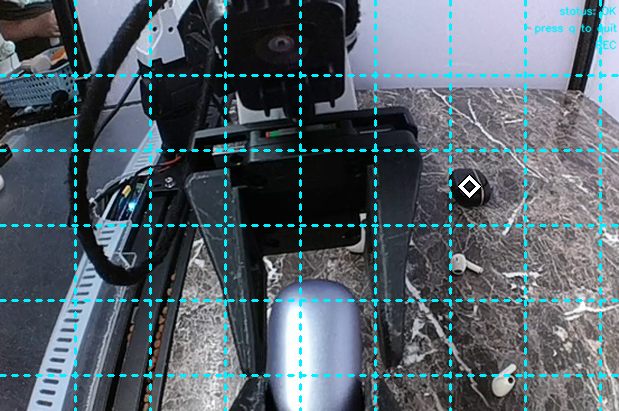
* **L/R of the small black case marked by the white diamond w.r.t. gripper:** right
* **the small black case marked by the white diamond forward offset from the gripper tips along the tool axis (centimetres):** 29.9
